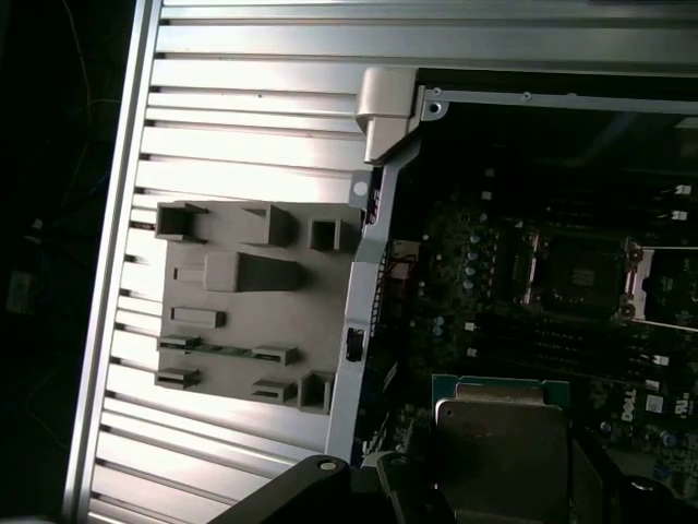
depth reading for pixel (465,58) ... 31.2 cm
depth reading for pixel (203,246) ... 35.3 cm
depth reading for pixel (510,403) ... 12.1 cm
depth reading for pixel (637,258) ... 27.6 cm
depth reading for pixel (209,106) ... 36.4 cm
